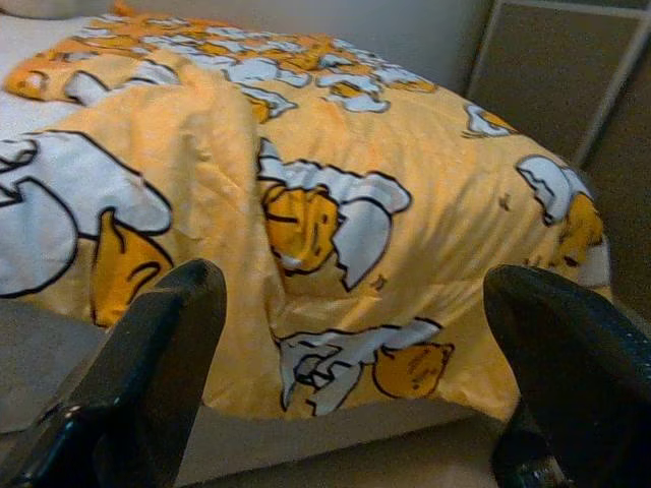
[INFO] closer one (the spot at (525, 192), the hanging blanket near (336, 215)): the hanging blanket near (336, 215)
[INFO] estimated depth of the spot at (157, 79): 60 centimetres
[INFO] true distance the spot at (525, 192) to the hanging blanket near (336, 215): 29 centimetres
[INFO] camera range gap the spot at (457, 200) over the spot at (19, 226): 15 centimetres
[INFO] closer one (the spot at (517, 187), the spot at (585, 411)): the spot at (585, 411)
